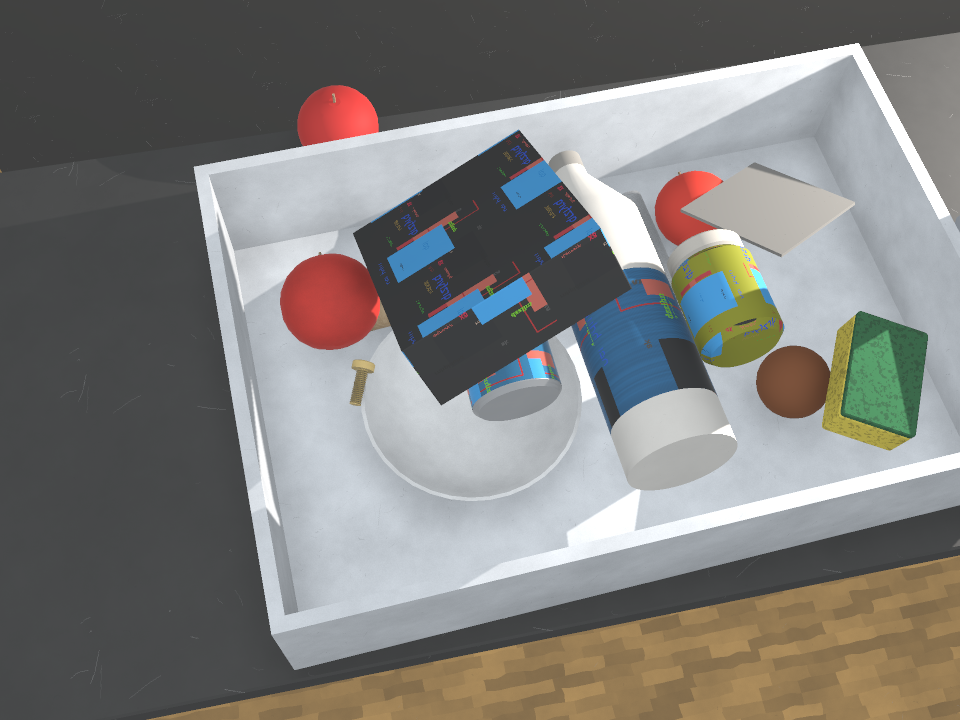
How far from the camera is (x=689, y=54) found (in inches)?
61.66

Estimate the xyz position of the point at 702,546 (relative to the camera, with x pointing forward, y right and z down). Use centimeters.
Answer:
(82.1, 16.7, 14.0)

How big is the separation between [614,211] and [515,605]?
32.9cm

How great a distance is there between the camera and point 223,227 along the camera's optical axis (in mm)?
948

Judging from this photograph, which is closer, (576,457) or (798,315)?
(576,457)

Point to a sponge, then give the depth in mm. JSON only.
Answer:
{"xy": [875, 381], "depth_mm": 874}

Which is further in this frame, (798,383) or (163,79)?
(163,79)

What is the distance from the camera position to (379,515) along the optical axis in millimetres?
900

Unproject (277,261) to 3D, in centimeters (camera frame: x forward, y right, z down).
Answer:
(100.8, -18.7, -9.1)

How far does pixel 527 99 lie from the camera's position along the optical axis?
1.105 metres

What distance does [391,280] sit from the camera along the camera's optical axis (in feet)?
2.662

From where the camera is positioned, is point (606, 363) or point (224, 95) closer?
point (606, 363)

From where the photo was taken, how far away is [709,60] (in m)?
1.587

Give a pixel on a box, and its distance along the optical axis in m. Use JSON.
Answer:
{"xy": [487, 266], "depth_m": 0.765}

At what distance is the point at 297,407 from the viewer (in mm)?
942

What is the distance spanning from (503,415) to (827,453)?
0.284 m

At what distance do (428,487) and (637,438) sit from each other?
174 millimetres

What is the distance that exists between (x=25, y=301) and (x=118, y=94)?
0.514m

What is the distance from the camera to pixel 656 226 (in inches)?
40.74
